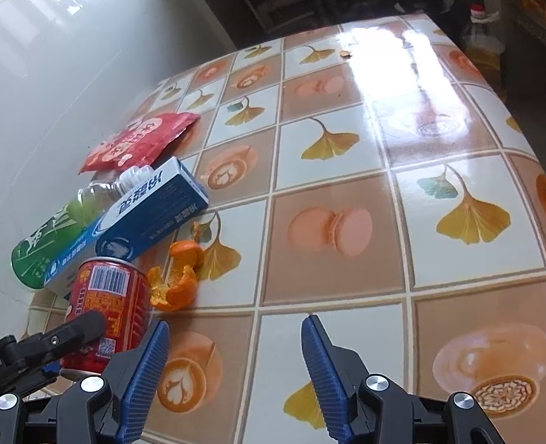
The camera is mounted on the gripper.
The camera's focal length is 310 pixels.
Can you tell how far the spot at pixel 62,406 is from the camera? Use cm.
5.4
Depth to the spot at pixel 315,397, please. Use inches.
5.8
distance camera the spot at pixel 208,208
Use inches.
11.1
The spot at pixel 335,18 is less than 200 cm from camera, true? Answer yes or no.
yes
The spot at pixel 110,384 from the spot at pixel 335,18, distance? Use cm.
154.7
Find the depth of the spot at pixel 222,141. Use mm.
343
